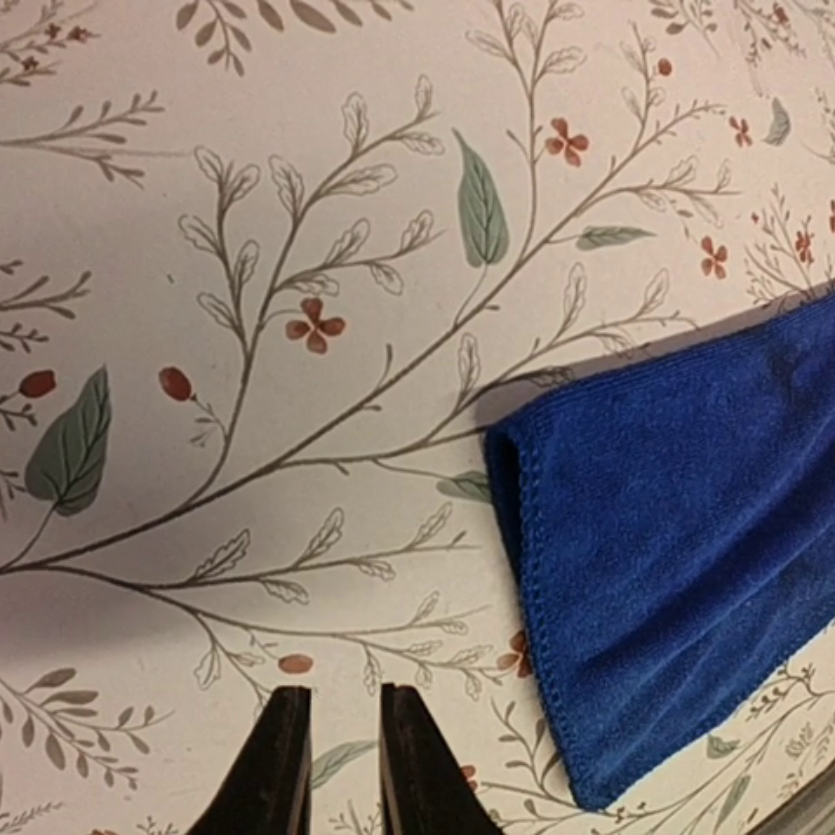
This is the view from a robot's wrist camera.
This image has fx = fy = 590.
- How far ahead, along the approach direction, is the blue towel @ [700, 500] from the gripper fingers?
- 6.6 cm
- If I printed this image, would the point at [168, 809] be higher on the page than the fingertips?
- no
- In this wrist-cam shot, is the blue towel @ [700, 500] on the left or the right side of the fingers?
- right
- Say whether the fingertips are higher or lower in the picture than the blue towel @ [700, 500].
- lower
